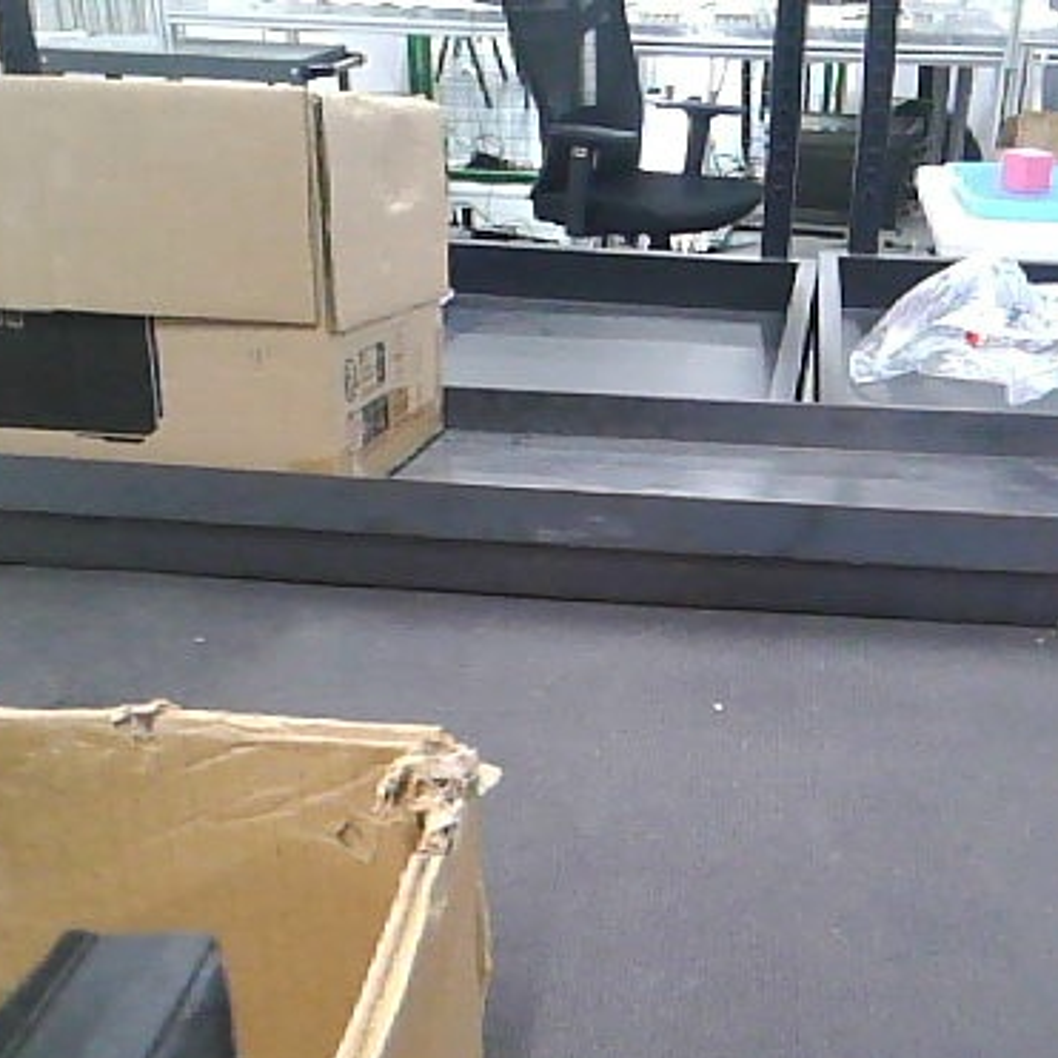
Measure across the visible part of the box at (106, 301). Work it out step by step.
Physical span ≈ 22.1 cm
Endpoints: (102, 456), (114, 83)
Apparent span = √((114 - 102)² + (456 - 83)²) = 373 px
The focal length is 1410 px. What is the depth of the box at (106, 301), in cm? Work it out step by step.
Depth = focal length · physical span / apparent span = 1410 · 22.1 / 373 = 83.5 cm
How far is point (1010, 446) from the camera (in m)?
1.109
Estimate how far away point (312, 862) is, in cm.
42.6
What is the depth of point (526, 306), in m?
1.693
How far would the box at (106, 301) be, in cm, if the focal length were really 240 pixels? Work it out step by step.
Depth = focal length · physical span / apparent span = 240 · 22.1 / 373 = 14.2 cm
